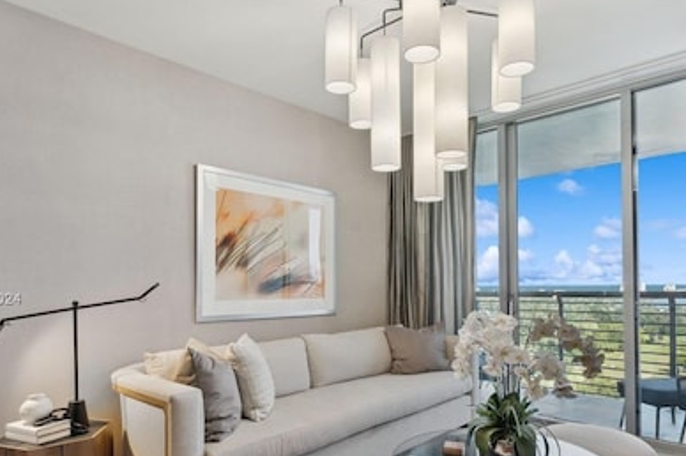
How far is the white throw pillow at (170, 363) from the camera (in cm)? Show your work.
Opposite edges: (143, 366), (191, 366)
Actual size ≈ 24.2 cm
Size in pixels = 191 - 143 = 48 px
Focal length ≈ 500 px
Depth = focal length * actual size / size in pixels = 500 * 24.2 / 48 = 252.1 cm
